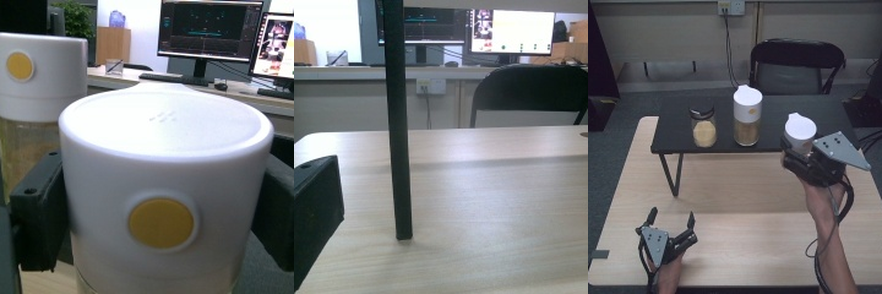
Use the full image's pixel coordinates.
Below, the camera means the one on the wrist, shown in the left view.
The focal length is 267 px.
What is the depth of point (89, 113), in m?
0.076
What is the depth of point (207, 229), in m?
0.064
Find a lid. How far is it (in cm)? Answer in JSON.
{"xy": [167, 184], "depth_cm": 5.8}
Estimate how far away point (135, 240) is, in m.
0.065
